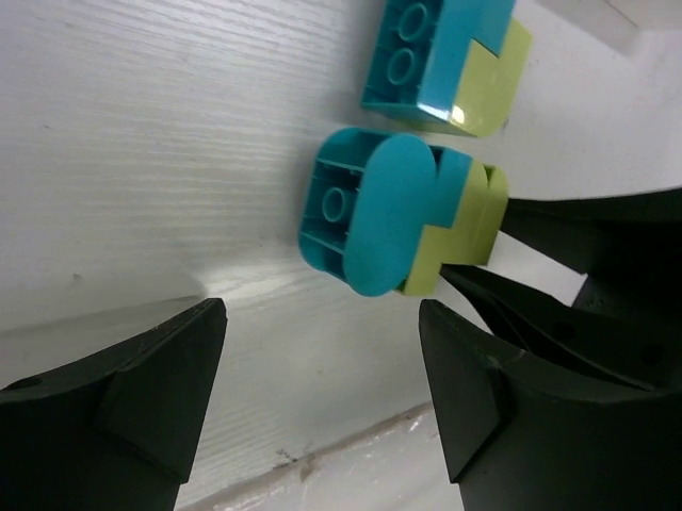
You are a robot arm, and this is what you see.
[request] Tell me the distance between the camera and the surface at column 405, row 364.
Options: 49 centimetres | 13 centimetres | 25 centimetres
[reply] 25 centimetres
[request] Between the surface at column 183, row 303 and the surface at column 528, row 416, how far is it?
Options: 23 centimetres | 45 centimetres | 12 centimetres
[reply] 12 centimetres
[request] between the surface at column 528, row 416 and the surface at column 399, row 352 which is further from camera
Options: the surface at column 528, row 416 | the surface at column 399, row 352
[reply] the surface at column 399, row 352
